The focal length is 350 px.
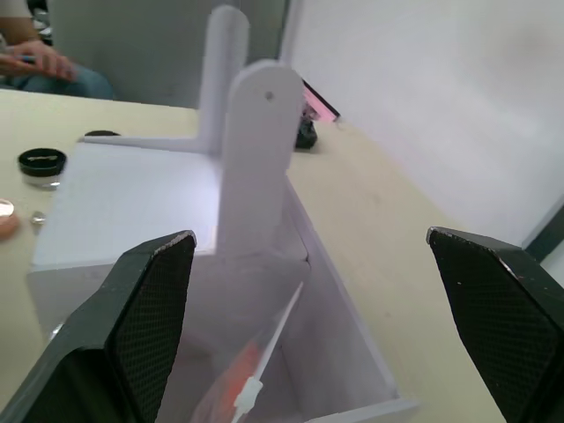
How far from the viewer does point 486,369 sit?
0.08 metres

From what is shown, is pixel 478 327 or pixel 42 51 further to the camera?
pixel 42 51

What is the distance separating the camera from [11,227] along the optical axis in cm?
36.9

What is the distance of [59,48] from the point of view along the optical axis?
97.6 cm

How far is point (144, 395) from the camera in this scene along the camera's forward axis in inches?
2.59

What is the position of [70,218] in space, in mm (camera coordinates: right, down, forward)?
(-146, 8, 234)

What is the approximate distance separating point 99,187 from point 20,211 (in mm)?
197

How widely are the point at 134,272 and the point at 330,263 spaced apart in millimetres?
178

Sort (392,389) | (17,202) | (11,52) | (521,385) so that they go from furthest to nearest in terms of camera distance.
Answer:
(11,52) → (17,202) → (392,389) → (521,385)

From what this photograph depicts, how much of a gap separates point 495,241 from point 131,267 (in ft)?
0.27

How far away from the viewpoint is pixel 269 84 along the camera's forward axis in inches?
6.88

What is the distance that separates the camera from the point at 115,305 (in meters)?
0.06

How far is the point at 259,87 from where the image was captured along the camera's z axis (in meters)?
0.17

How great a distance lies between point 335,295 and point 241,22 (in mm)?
244

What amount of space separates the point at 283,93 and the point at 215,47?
18.0 centimetres

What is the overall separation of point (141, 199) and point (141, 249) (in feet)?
0.67

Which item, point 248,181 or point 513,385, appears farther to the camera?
point 248,181

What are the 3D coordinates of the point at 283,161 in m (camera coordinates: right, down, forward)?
(-0.001, -0.027, 0.206)

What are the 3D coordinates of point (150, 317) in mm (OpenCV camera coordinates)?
(-27, 22, 69)

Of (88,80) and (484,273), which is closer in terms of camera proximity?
(484,273)

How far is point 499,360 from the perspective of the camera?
2.80 inches

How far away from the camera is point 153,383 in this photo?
0.228 ft

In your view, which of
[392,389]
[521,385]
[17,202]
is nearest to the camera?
[521,385]
